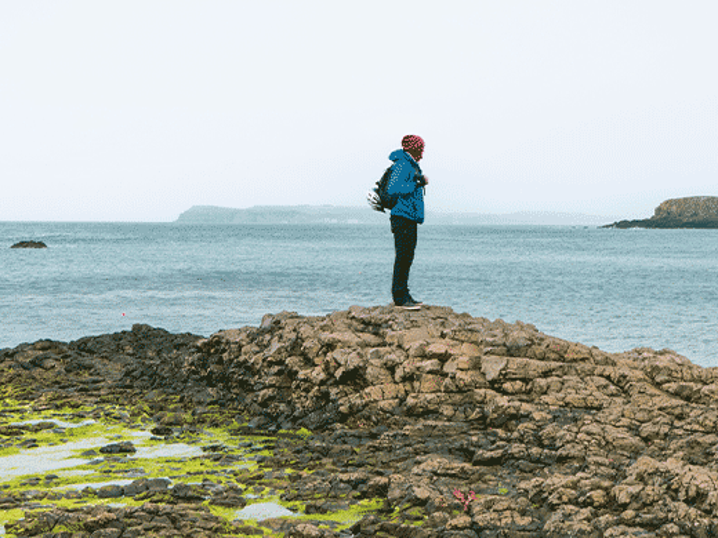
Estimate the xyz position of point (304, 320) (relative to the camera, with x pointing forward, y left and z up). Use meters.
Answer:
(13.05, 0.97, -0.94)

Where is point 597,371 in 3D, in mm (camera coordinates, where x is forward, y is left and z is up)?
(10266, -3487, -1507)

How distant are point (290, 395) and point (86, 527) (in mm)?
5085

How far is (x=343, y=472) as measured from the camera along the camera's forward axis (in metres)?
8.27

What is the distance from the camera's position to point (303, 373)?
1138cm

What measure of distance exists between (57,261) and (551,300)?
51.4 meters

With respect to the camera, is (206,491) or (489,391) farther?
(489,391)

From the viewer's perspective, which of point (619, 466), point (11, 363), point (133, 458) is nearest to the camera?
point (619, 466)

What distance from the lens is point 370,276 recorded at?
55118 mm

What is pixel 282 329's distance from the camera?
1290 centimetres

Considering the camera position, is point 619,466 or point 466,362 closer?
point 619,466

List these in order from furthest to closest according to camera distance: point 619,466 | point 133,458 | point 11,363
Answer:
point 11,363
point 133,458
point 619,466

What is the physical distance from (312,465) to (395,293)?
15.9ft

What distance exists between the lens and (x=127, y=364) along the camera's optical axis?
16.1 meters

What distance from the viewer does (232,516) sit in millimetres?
6994

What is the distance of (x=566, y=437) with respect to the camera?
330 inches

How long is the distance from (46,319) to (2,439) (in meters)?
20.8

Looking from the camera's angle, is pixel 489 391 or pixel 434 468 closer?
pixel 434 468

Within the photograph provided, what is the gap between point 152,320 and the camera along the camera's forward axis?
2986 cm

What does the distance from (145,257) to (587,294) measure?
55.1 meters

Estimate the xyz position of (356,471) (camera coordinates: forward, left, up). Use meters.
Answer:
(8.18, 0.02, -2.30)

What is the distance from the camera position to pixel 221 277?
52.7m

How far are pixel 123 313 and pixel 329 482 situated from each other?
26443 mm
